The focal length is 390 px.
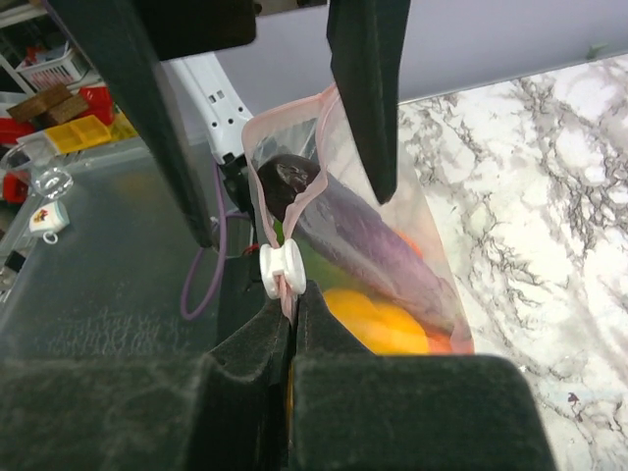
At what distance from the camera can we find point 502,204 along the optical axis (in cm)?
50.0

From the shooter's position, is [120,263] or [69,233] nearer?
[120,263]

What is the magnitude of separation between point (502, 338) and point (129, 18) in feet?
1.372

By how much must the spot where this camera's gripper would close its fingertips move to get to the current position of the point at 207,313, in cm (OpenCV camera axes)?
(-13.8, 7.9, 35.4)

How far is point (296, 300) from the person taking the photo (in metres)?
0.118

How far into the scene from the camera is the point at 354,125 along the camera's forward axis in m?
0.130

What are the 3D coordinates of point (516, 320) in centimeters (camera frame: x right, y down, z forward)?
(21.2, 8.7, 40.5)

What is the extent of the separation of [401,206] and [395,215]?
0.056ft

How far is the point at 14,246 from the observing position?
2.234 feet

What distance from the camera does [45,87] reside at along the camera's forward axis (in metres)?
2.108

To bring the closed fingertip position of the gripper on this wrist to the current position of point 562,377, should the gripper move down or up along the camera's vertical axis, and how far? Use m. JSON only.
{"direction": "down", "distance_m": 0.113}

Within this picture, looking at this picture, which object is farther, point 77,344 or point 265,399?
point 77,344

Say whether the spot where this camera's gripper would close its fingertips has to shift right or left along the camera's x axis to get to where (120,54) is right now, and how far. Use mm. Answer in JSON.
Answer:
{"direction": "left", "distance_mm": 43}

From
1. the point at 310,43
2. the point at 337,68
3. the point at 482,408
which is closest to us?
the point at 482,408

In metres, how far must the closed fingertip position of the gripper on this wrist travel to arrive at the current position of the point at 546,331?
0.351

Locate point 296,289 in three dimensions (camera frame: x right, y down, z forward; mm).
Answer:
(-6, 16, 119)

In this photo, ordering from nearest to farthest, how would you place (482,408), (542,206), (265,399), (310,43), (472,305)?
(482,408) < (265,399) < (472,305) < (542,206) < (310,43)

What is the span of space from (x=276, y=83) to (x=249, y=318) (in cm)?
44.5

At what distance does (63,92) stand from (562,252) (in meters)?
2.439

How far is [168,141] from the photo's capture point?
106 mm

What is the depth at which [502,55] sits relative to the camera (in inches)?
26.74

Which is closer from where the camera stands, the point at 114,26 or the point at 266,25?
the point at 114,26

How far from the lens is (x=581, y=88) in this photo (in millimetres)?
602

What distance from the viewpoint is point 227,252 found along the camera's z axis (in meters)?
0.562

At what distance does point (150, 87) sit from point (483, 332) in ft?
1.317

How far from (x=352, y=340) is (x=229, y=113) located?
0.389m

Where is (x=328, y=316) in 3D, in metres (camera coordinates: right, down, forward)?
(0.003, 0.021, 0.103)
